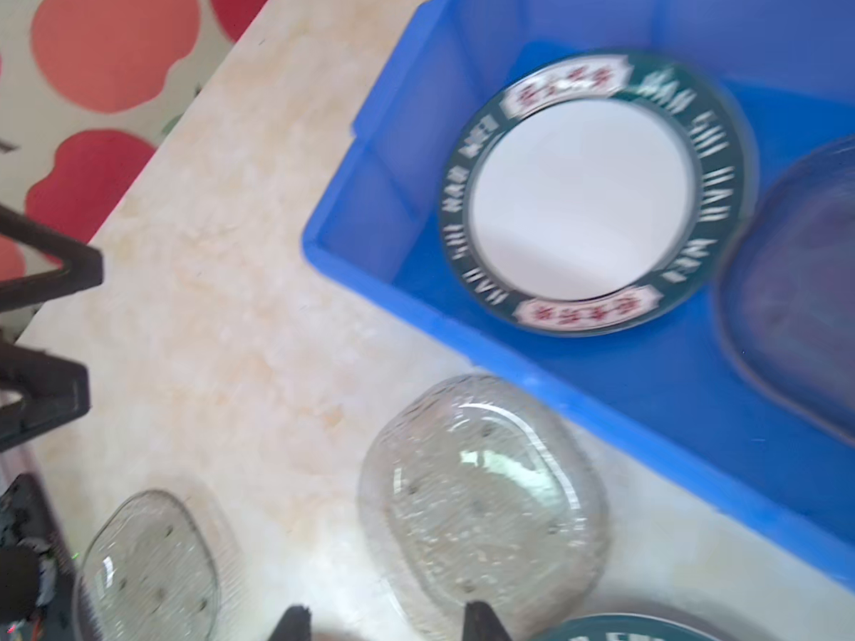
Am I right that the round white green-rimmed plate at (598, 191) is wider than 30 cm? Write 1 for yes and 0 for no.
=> 0
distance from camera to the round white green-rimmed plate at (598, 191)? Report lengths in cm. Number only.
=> 30.6
